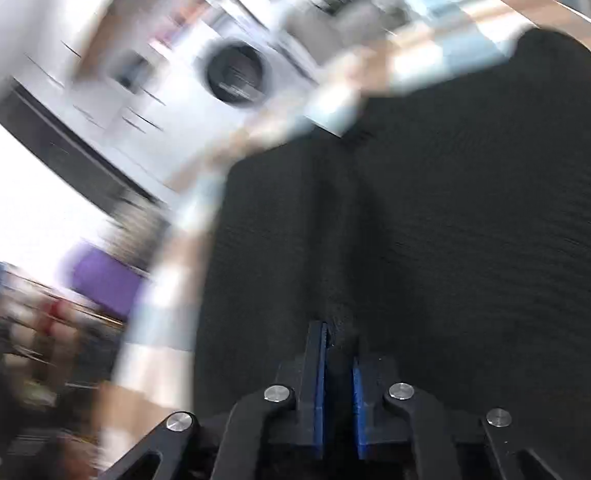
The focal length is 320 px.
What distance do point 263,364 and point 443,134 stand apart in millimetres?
204

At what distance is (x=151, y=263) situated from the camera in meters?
1.559

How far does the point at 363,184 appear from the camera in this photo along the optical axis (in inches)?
9.22

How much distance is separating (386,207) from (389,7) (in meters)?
1.399

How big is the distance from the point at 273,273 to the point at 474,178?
0.152m

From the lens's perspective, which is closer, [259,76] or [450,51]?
[450,51]

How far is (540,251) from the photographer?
117 mm

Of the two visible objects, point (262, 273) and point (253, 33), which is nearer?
point (262, 273)

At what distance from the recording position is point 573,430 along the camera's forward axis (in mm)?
66

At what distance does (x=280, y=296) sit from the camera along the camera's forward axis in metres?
0.209

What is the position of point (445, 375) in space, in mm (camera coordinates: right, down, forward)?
(66, 61, 120)

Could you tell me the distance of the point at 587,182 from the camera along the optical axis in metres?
0.109

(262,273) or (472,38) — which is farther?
(472,38)

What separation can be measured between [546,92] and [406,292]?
0.591 ft

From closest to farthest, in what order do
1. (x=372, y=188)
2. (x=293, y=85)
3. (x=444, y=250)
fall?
(x=444, y=250), (x=372, y=188), (x=293, y=85)

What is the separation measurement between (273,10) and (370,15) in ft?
1.578

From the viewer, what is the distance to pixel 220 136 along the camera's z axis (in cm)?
230.1

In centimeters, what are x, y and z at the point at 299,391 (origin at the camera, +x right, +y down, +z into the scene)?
(0.0, 4.2, 8.1)

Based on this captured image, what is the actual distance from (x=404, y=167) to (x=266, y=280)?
13.1 centimetres

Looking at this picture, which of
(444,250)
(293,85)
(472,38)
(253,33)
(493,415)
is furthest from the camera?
(293,85)

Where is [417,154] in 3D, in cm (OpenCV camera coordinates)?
(8.9, -6.4, 21.6)

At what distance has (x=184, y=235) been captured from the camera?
51.9 cm

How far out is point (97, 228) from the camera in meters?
1.686
